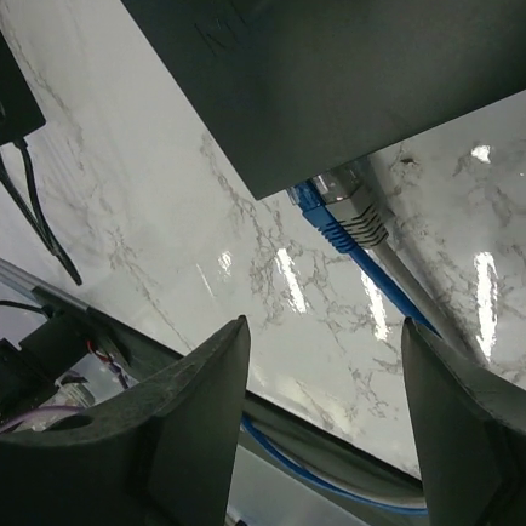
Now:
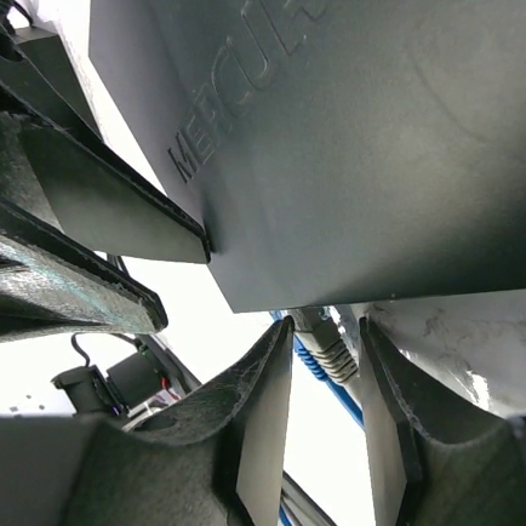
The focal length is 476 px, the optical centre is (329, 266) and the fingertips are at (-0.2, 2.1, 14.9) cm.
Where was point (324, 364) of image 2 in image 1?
[357, 230]
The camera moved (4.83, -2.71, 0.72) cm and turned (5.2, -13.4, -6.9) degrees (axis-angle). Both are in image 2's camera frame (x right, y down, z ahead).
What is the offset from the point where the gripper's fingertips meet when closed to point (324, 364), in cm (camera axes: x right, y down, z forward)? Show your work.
Match in image 1: (357, 230)
Lens distortion: small
Without the rotation = (357, 230) rotated by (-5.2, 13.4, 6.9) degrees = (474, 283)
Parallax in x = 474 − 324 = 150 px
Pixels from centre = 474 − 329 = 145 px
Depth = (focal length × move right − pixels from centre × move ahead) / parallax = (476 × 4.83 − 145 × 0.72) / 150 = (2299.08 − 104.4) / 150 = 2194.68 / 150 = 14.6 cm
Right of the camera = (x − centre x) × depth / focal length = (324 − 329) × 14.6 / 476 = -0.2 cm
Down from the camera = (y − centre y) × depth / focal length = (364 − 266) × 14.6 / 476 = 3.0 cm
From the fingertips = (right, down, depth) − fingertips = (-0.2, 3.0, 14.6) − (-0.2, 2.1, 14.9) = (0.0, 0.9, -0.3) cm
Between the fingers? yes
